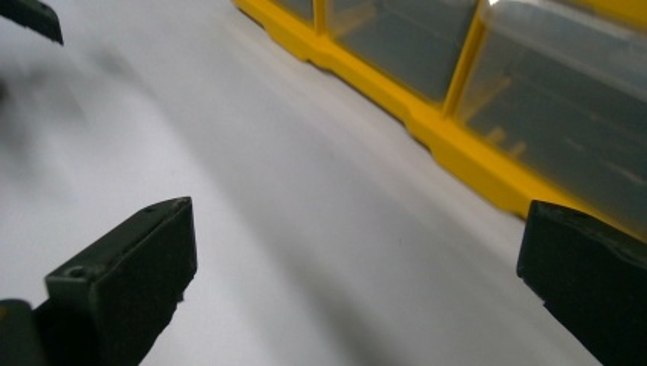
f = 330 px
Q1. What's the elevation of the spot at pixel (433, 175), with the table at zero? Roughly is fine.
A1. 0 inches

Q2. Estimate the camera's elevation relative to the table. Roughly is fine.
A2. 7 inches

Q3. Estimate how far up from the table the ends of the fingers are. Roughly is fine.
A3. 3 inches

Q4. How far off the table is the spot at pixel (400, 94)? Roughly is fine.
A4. 1 inch

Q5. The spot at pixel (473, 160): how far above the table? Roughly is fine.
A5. 1 inch

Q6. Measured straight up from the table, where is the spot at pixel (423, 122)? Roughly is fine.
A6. 1 inch

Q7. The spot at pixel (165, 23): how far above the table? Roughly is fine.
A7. 0 inches

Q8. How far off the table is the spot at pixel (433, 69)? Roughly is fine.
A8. 2 inches

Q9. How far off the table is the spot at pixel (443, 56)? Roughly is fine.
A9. 2 inches

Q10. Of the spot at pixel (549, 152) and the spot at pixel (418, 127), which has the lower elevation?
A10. the spot at pixel (418, 127)

